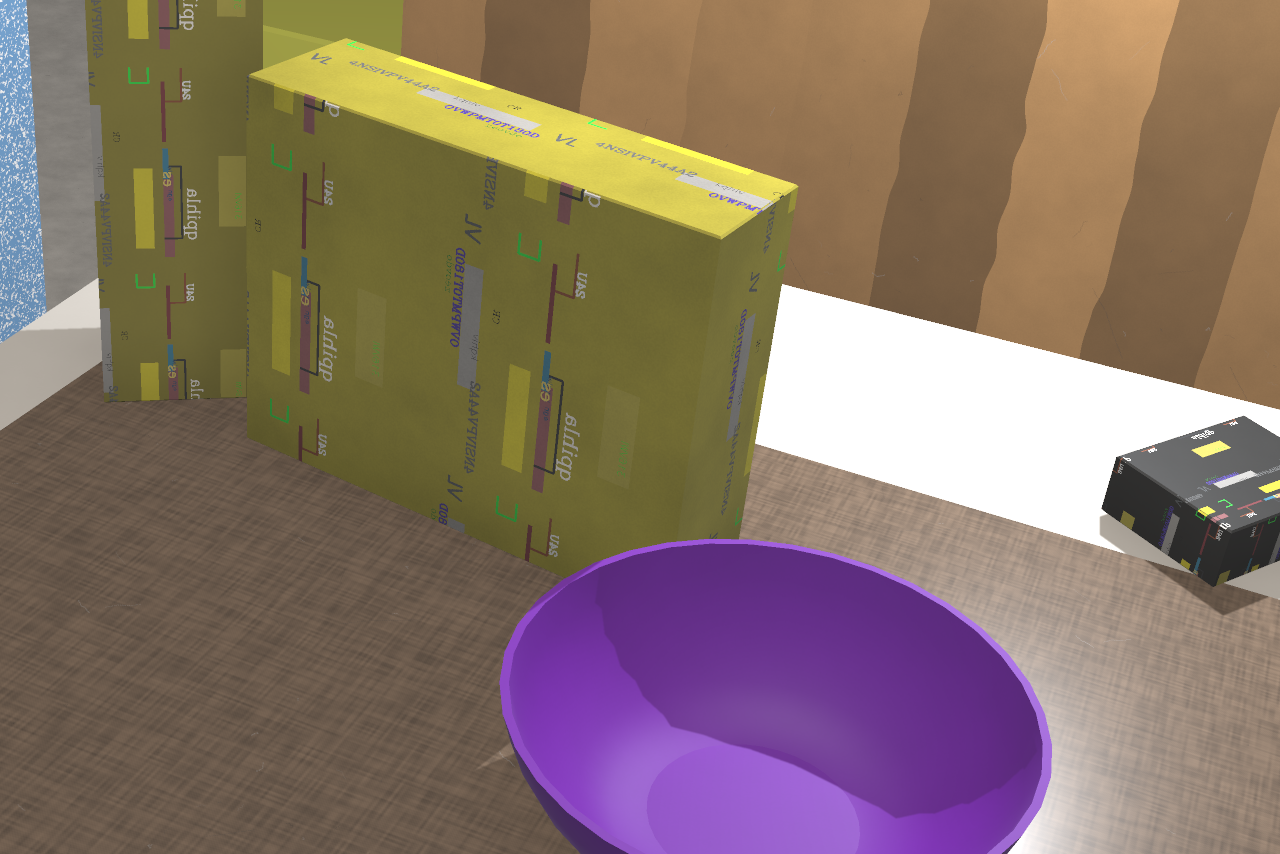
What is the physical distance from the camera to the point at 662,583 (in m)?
0.650

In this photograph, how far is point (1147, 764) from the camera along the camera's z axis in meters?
0.661

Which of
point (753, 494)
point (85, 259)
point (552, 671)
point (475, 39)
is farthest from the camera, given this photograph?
point (85, 259)

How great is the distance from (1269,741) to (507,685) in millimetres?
301

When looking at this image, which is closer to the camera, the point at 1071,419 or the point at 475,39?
the point at 1071,419

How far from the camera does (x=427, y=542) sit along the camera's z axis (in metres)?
0.730

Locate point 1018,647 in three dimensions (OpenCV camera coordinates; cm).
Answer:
(14.9, 8.7, 71.3)

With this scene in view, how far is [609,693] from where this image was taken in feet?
2.076

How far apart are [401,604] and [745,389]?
0.155m

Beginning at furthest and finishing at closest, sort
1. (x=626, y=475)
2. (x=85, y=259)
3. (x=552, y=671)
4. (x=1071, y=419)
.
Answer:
1. (x=85, y=259)
2. (x=1071, y=419)
3. (x=626, y=475)
4. (x=552, y=671)

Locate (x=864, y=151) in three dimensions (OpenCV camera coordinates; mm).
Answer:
(140, -171, 1124)

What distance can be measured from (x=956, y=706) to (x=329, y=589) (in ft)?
0.794

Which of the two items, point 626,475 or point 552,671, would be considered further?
point 626,475

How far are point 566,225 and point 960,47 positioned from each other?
1.649 ft

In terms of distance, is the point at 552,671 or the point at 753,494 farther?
the point at 753,494

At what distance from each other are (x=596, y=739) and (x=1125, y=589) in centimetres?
26.0

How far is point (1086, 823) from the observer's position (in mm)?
630

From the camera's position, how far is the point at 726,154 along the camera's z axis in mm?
1156

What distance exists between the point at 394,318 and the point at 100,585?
0.494 feet

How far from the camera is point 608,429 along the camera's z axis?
0.676 meters

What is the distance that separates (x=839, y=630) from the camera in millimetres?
656

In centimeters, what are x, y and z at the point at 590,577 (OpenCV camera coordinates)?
(-1.7, 5.2, 63.0)

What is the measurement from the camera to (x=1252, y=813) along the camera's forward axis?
2.113 ft
